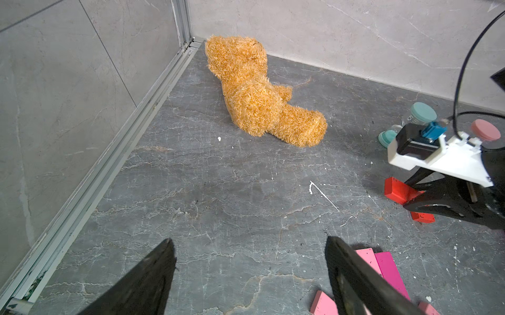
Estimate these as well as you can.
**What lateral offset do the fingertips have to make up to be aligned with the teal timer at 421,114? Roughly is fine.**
0.32 metres to the right

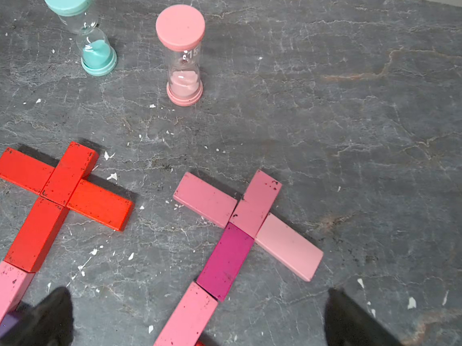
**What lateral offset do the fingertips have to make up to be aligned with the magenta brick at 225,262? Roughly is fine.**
0.02 metres to the right

